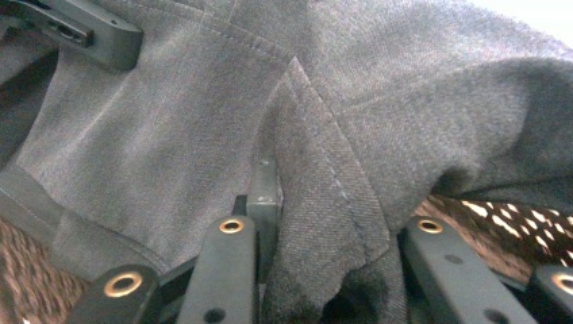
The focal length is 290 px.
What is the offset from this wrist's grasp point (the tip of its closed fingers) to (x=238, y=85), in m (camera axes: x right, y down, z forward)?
(-0.029, -0.039, 0.012)

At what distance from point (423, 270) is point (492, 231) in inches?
8.70

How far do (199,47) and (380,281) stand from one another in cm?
11.6

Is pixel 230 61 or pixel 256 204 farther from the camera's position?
pixel 230 61

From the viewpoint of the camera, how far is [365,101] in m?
0.076

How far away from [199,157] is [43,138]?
0.354 ft

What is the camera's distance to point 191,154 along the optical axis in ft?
0.472

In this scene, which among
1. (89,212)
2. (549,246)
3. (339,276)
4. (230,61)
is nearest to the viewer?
(339,276)

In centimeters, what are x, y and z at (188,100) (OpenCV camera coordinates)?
(-4.5, -2.8, 13.6)

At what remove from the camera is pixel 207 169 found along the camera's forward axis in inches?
5.53

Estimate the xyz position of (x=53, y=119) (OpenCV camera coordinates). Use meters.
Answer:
(-0.138, -0.025, 0.173)

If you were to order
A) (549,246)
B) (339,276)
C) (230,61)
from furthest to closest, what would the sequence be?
(549,246) → (230,61) → (339,276)

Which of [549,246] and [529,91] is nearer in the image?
[529,91]

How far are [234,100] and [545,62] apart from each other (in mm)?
101

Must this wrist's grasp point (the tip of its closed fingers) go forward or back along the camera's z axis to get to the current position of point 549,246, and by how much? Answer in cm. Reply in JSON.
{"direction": "forward", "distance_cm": 10.6}

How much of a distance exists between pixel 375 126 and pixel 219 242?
0.151 ft

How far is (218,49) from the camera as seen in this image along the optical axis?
124 millimetres

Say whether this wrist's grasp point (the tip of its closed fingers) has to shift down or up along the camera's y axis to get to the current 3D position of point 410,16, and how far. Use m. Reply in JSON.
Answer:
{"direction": "up", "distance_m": 0.047}

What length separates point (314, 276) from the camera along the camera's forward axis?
0.068m

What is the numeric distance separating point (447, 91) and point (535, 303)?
0.155 feet

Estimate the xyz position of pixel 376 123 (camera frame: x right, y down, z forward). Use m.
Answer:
(0.022, -0.009, 0.073)

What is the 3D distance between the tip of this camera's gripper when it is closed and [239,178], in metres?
0.033

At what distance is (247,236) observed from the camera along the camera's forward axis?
67 millimetres

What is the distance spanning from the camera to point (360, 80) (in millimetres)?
79

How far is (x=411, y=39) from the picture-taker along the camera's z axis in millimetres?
79

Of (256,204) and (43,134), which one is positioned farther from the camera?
(43,134)

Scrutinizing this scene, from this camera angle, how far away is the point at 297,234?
7.2 cm
